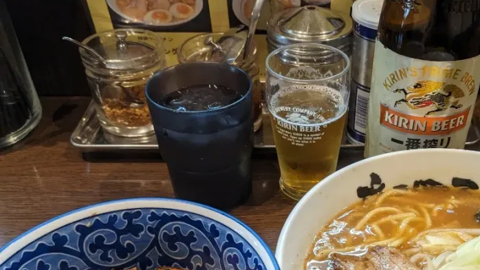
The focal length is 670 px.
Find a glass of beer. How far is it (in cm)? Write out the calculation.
Pixel: (307, 111)
Endpoints: (299, 198), (310, 43)
Size in pixels = √((310 - 299)² + (198 - 43)²) = 155 px
Actual size ≈ 10.7 cm
Depth = focal length · actual size / size in pixels = 670 · 10.7 / 155 = 46.3 cm
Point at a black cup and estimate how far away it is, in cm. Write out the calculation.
Pixel: (205, 135)
Endpoints: (188, 63), (222, 208)
Size in pixels = √((222 - 188)² + (208 - 63)²) = 149 px
Actual size ≈ 9.6 cm
Depth = focal length · actual size / size in pixels = 670 · 9.6 / 149 = 43.2 cm
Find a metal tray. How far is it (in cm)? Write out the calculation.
Pixel: (120, 144)
Endpoints: (71, 136), (362, 146)
Size in pixels = √((362 - 71)² + (146 - 136)²) = 291 px
Actual size ≈ 22.1 cm
Depth = focal length · actual size / size in pixels = 670 · 22.1 / 291 = 50.9 cm
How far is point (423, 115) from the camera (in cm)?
44.0
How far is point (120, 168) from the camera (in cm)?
50.3
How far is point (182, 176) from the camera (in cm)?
44.7
